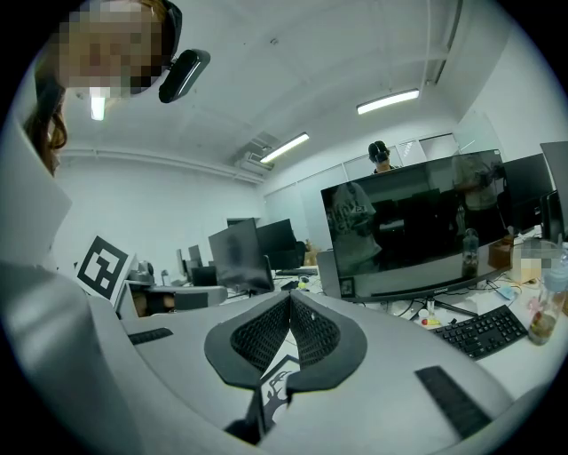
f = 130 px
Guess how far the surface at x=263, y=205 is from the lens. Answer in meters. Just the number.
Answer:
3.74
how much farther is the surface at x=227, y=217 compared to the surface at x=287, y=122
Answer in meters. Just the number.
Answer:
0.53
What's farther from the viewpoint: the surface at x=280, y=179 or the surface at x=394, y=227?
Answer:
surface at x=280, y=179
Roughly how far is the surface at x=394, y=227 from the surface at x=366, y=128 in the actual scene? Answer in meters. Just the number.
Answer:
2.98
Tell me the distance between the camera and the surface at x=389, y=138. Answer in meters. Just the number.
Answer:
1.92
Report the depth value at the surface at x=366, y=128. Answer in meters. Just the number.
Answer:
2.11
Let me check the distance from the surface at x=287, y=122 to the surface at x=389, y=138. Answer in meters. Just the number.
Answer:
2.06
